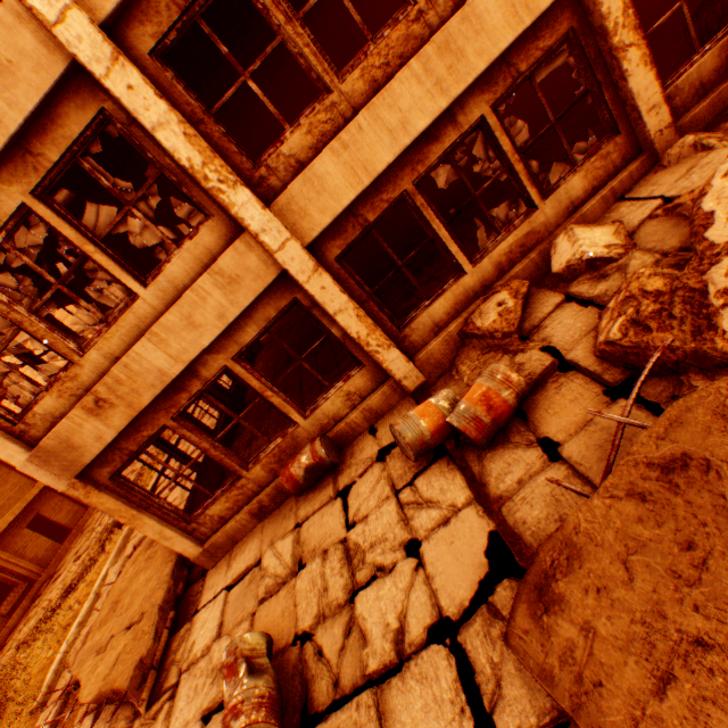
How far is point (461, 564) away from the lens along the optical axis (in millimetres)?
3434

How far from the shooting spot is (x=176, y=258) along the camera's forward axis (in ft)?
15.9

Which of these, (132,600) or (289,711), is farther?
(132,600)

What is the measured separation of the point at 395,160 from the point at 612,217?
323 cm

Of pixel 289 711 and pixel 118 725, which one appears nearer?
pixel 289 711

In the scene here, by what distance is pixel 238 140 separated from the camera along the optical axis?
10.8m

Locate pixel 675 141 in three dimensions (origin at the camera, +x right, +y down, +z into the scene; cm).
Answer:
(448, -320, 524)

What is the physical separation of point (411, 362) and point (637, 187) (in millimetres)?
4149

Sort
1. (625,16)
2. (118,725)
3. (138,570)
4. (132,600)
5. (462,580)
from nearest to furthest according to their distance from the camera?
(462,580)
(625,16)
(118,725)
(132,600)
(138,570)

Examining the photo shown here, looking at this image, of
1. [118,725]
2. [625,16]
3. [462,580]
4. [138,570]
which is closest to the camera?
[462,580]

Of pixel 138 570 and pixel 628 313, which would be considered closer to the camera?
pixel 628 313

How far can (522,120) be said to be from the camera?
11.6 m

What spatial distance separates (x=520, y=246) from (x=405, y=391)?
2.90 meters

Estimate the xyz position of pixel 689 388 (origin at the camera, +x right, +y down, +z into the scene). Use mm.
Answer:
(2803, 210, 3131)

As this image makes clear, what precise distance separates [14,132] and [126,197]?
16.5ft

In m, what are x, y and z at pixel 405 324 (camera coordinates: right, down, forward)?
(0.67, -0.63, 5.83)

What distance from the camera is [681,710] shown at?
1.58 metres

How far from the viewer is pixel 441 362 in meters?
5.99

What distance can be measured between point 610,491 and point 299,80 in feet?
41.7

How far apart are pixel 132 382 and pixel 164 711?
442 cm

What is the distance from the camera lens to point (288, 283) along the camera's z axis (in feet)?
17.2

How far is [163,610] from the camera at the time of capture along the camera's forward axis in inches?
238

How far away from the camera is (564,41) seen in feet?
15.6
